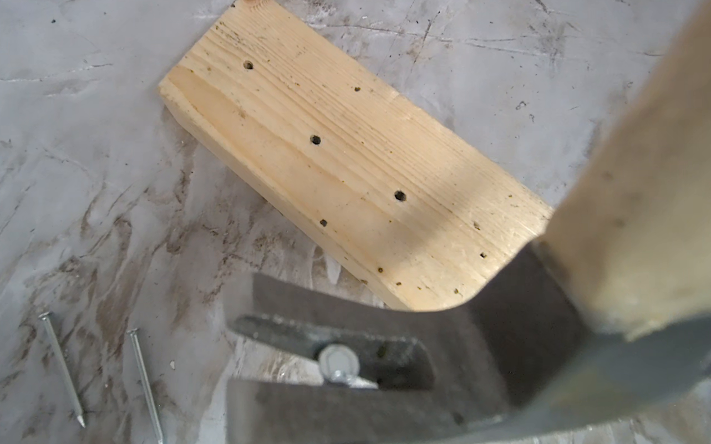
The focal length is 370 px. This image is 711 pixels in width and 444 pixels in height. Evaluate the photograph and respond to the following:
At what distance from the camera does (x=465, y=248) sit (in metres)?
0.182

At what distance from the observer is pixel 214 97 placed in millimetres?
178

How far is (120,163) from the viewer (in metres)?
0.201

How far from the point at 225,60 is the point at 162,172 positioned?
7.3cm

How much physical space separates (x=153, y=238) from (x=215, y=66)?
96mm

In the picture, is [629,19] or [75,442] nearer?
[75,442]

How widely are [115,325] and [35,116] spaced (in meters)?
0.134

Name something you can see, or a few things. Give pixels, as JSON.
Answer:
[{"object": "nail", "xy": [340, 360]}]

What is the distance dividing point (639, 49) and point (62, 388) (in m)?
0.385

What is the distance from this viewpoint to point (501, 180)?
191 millimetres

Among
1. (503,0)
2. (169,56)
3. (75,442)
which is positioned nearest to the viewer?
(75,442)

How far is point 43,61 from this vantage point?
0.205 metres

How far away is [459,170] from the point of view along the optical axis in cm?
18.9

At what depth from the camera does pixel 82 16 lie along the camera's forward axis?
8.44 inches

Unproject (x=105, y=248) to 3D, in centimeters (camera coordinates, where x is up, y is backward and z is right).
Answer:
(-1.4, -19.1, -14.2)

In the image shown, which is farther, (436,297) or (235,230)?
(235,230)

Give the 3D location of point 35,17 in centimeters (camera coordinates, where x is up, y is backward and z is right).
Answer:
(12.8, -20.9, -21.2)

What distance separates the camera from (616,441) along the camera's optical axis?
0.215 meters
